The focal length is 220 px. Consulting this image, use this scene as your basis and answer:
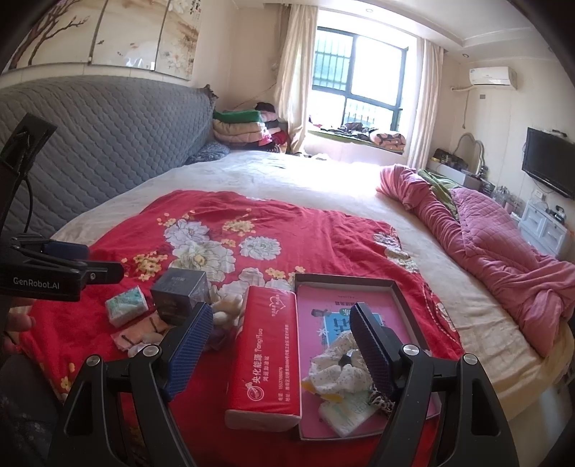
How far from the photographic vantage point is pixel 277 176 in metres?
1.188

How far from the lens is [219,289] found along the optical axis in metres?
0.394

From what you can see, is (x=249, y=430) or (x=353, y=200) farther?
(x=353, y=200)

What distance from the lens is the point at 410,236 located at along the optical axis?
73.2 cm

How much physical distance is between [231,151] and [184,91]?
26.68 inches

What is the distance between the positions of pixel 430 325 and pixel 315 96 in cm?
365.3

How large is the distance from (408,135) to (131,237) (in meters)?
3.307

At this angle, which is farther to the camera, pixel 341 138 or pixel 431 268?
pixel 341 138

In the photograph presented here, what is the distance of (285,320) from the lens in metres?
0.258

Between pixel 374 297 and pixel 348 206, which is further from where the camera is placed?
pixel 348 206

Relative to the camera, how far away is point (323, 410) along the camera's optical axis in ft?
0.658

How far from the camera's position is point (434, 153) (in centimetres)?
265.6

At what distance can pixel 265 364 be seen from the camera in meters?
0.198

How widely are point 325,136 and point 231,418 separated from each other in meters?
3.088

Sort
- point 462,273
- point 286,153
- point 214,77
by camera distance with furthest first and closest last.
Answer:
1. point 286,153
2. point 214,77
3. point 462,273

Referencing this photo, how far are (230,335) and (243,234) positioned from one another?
0.329 metres

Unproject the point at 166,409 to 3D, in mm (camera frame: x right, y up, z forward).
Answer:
(-37, -54, 45)

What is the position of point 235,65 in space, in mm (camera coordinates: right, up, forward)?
(-667, 2257, 2280)

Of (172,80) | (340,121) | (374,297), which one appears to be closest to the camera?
(374,297)

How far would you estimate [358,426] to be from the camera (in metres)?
0.191

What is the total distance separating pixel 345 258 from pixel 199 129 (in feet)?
5.039

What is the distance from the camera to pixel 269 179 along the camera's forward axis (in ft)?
3.610

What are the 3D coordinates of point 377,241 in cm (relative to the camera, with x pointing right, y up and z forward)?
(28.0, -2.3, 65.4)
